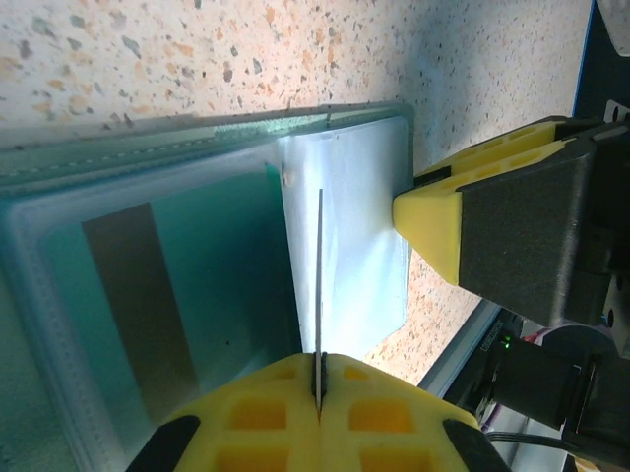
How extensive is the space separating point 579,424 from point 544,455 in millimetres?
86

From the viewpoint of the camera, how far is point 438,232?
13.9 cm

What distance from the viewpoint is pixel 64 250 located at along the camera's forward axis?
6.6 cm

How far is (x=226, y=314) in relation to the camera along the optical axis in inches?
3.85

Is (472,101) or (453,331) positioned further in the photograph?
(453,331)

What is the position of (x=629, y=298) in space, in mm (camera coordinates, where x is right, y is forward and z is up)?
(97, 117, -19)

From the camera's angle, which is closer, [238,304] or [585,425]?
[238,304]

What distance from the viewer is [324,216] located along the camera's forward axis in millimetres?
122

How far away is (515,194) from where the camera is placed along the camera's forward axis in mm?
118

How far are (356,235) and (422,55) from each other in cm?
8.7

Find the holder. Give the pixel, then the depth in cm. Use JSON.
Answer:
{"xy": [355, 206], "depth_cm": 13.3}

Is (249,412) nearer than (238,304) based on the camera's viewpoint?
Yes

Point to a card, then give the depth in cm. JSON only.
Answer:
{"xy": [320, 275], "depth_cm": 11.8}

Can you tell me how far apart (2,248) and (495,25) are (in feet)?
0.818

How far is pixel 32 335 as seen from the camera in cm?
6.7

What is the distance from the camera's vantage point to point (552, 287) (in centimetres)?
12.3

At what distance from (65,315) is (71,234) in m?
0.015

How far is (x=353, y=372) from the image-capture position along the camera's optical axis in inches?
3.11

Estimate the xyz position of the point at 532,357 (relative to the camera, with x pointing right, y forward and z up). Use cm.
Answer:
(18.3, 32.0, -10.3)
